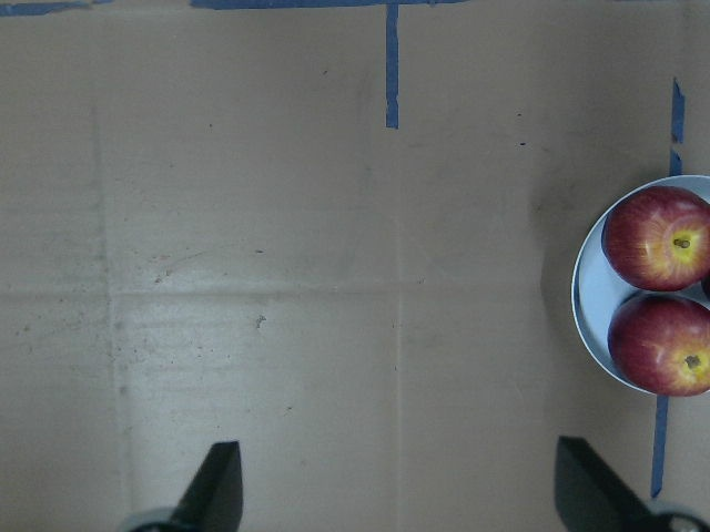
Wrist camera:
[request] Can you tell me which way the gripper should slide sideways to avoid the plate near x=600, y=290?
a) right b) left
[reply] b)
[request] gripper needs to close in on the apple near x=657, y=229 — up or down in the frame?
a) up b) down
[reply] a)
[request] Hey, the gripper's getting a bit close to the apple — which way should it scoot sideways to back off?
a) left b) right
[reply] a)
